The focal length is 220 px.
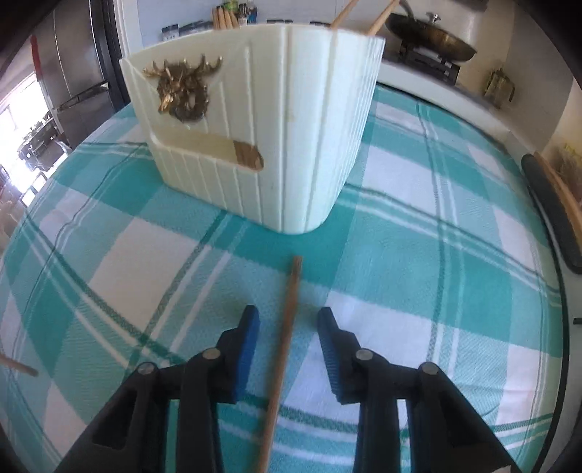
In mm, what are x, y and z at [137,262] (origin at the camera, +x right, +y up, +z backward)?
(-111, -8, -139)

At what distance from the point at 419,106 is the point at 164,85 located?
0.449 metres

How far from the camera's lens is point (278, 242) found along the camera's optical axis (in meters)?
0.152

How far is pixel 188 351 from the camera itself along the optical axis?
112 mm

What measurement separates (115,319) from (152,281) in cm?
4.1

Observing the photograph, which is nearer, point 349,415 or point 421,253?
point 349,415

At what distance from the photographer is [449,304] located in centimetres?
12.9

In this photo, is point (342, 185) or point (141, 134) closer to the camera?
point (342, 185)

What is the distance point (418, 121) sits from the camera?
0.894 feet

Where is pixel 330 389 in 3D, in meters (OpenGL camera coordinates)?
(0.024, -0.076, -0.105)

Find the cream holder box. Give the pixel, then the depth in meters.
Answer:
[291,144], 0.090 meters

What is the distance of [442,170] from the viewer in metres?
0.209

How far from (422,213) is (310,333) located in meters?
0.141

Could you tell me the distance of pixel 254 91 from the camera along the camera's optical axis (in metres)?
0.072

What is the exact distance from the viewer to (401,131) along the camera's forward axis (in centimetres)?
24.5

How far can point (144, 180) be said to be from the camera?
18.3 cm

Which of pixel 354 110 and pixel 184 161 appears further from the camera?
pixel 184 161

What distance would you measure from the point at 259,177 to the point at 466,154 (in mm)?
344
